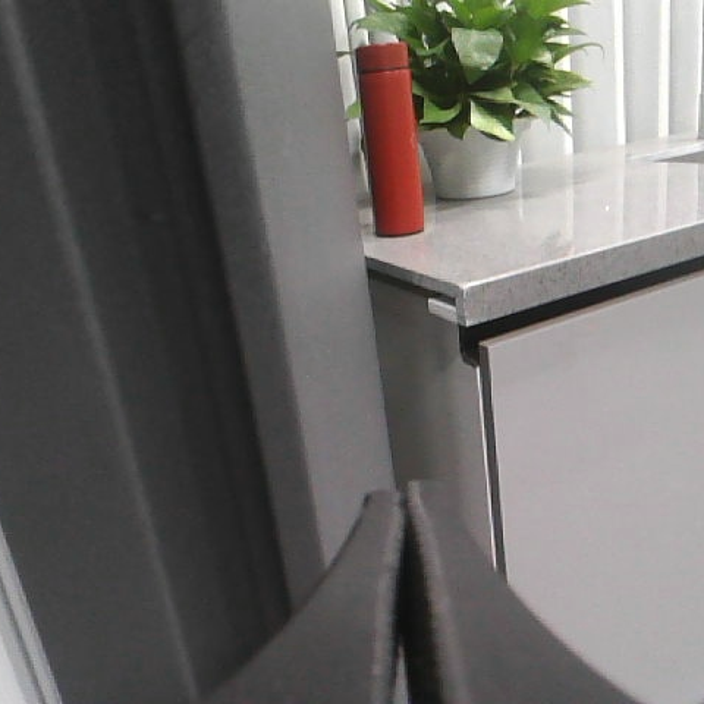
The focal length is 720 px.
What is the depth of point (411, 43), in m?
1.09
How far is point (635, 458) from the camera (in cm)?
97.9
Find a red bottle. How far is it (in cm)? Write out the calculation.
Location: (390, 140)
Opposite edges: (365, 141), (417, 136)
Span in the image = sqrt((417 - 365)^2 + (141 - 136)^2) = 52 px
Real span: about 7.2 cm
Depth = focal length * real span / span in the image = 720 * 7.2 / 52 = 99.7 cm
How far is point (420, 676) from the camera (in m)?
0.08
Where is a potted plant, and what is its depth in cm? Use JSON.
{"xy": [474, 87], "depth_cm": 110.7}
